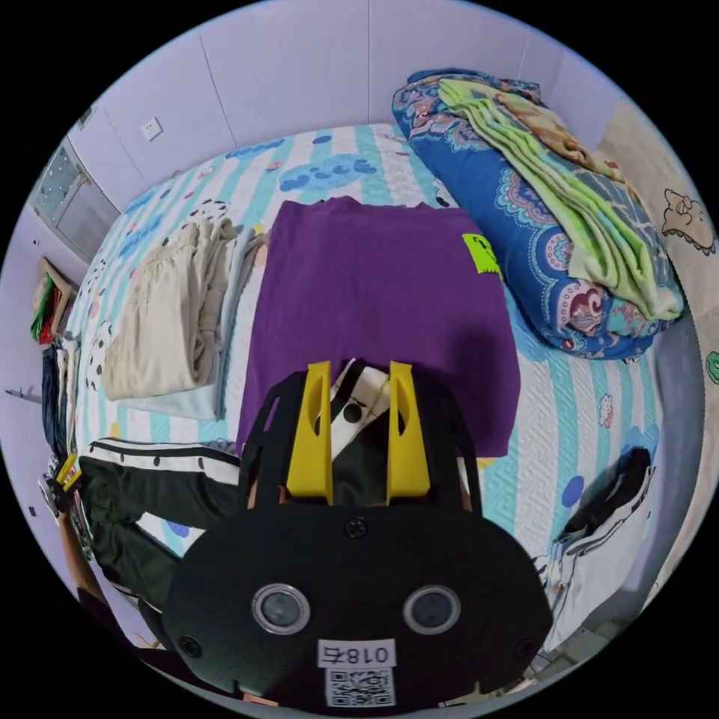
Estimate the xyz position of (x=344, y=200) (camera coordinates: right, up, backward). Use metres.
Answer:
(-0.019, 0.198, -0.207)

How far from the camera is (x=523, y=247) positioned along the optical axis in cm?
15.4

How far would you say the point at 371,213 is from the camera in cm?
19.1

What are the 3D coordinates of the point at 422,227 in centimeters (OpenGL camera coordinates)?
(6.0, 13.4, -17.4)

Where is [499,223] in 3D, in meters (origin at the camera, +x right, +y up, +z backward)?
(0.154, 0.158, -0.172)

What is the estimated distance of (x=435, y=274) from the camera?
6.58 inches

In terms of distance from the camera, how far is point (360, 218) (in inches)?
7.55

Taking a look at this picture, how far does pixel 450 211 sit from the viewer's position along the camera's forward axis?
0.180 meters

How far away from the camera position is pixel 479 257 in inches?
6.30

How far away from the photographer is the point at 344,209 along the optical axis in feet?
0.661

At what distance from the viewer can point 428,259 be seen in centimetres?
17.0

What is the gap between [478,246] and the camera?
0.163 metres
